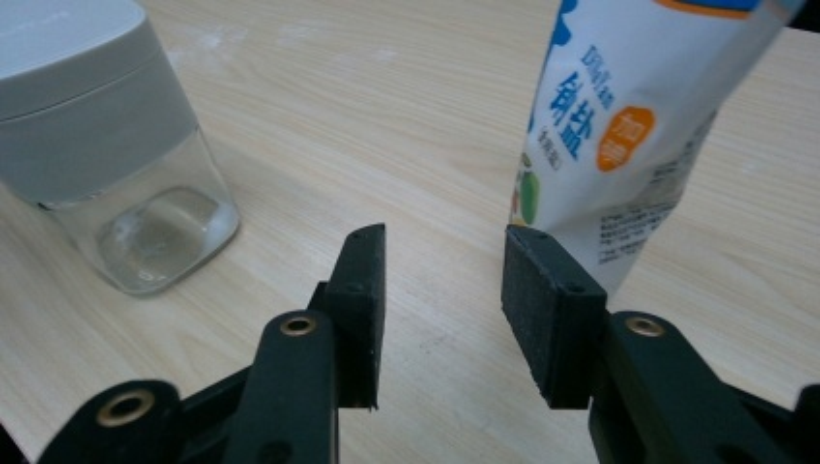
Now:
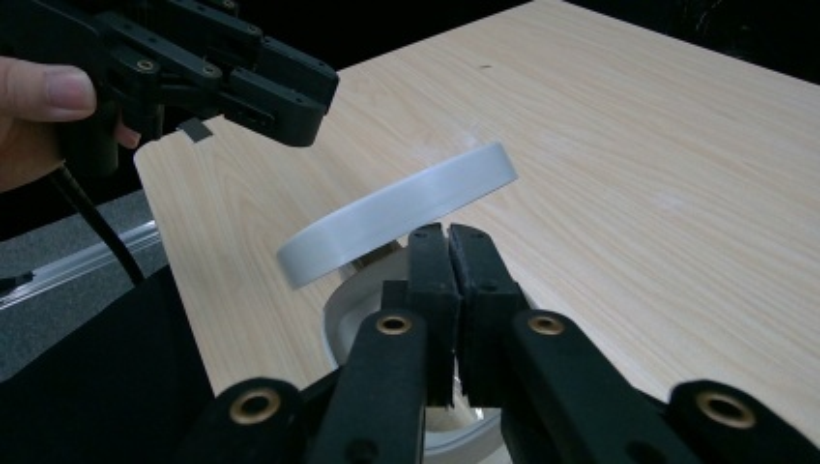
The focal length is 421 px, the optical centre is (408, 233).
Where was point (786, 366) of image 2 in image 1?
[461, 133]
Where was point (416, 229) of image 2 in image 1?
moved
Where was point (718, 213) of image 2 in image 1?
[424, 55]
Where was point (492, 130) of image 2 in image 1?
[236, 31]
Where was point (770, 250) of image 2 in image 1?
[459, 70]
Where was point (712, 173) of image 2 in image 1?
[423, 32]
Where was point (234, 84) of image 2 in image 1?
out of view
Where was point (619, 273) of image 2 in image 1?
[341, 105]
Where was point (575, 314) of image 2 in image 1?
[300, 137]
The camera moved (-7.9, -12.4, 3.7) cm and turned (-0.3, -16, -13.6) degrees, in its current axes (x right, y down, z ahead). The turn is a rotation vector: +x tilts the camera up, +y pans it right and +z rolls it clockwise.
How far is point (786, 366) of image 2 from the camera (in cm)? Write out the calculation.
Match in image 1: (461, 133)
Lens distortion: small
Corrected for the turn = (461, 133) rotated by (0.3, 16, 13.6) degrees = (613, 153)
Shift in y = 153 - 366 = -213 px
Pixels from centre = 153 - 233 = -80 px
Depth = (focal length × move down - pixels from centre × move ahead) / shift = (421 × (-12.4) - (-80) × 3.7) / (-213) = (-5220.4 - (-296)) / (-213) = -4924.4 / (-213) = 23.1 cm
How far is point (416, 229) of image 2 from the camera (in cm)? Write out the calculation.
Match in image 1: it moved, so can't triangulate
Depth by eye ≈ 11.0 cm
